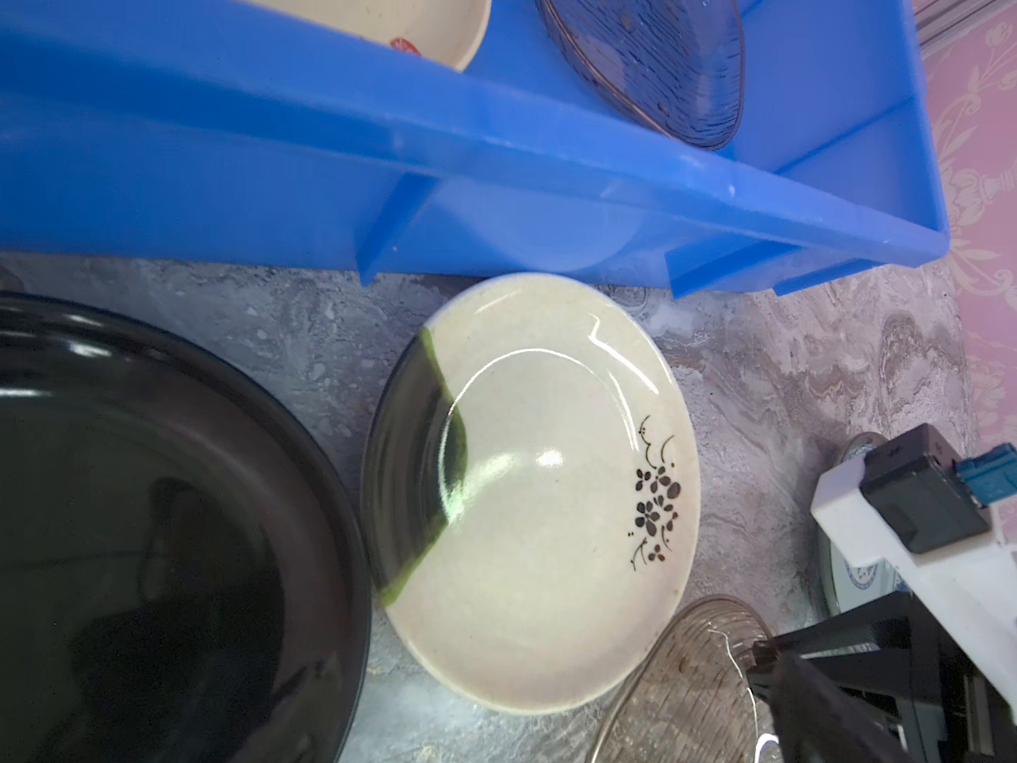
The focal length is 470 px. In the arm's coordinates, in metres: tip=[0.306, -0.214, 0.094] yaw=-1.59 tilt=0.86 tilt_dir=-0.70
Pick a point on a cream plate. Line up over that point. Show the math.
Cream plate: pixel (537, 494)
Where the gripper would land: (432, 613)
Gap right in the image ≈ 0.046 m
Gap up in the image ≈ 0.035 m
Image right, in the arm's axes = (cos(yaw), sin(yaw)) = (cos(-1.59), sin(-1.59)) = (-0.019, -1.000)
Image up, in the arm's axes = (-sin(yaw), cos(yaw)) = (1.000, -0.019)
Move = gap right · image right + gap up · image up = 0.046 · (-0.019, -1.000) + 0.035 · (1.000, -0.019) = (0.034, -0.047) m
Target = tip + move = (0.306, -0.214) + (0.034, -0.047) = (0.340, -0.261) m
Length of the move = √(0.034² + (-0.047)²) = 0.058 m
Lined up before moving (within 0.02 m)? 0.058 ≥ 0.02, so no
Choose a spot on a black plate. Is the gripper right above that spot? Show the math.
Black plate: pixel (72, 582)
Where the gripper would land: (432, 613)
Gap right in the image ≈ -0.085 m
Gap up in the image ≈ 0.016 m
Image right, in the arm's axes = (cos(yaw), sin(yaw)) = (cos(-1.59), sin(-1.59)) = (-0.019, -1.000)
Image up, in the arm's axes = (-sin(yaw), cos(yaw)) = (1.000, -0.019)
Move = gap right · image right + gap up · image up = -0.085 · (-0.019, -1.000) + 0.016 · (1.000, -0.019) = (0.018, 0.085) m
Target = tip + move = (0.306, -0.214) + (0.018, 0.085) = (0.324, -0.129) m
Length of the move = √(0.018² + 0.085²) = 0.087 m
Lined up (within 0.02 m)? 0.087 ≥ 0.02, so no
